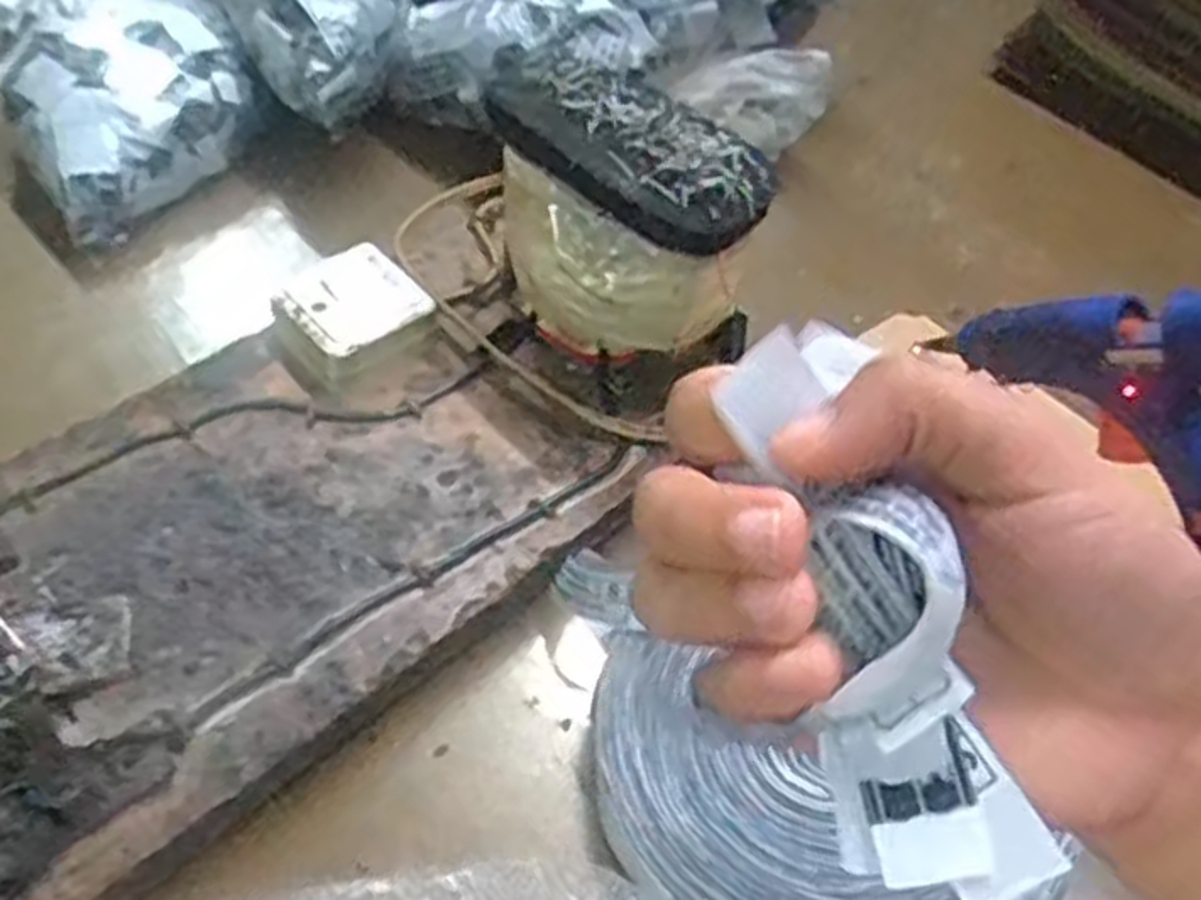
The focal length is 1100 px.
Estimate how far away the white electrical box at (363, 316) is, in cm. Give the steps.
Edges: (292, 372), (422, 288)
Physical size ≈ 5.7 cm
Size in the image = √((422 - 292)² + (372 - 288)²) = 155 px
Distance = focal length × physical size / size in the image = 1100 × 5.7 / 155 = 40.5 cm
